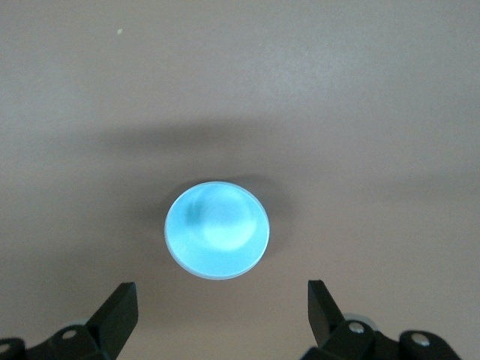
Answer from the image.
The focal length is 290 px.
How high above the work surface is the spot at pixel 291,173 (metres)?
0.000 meters.
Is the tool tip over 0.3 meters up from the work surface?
No.
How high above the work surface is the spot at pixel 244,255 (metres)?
0.024 meters.
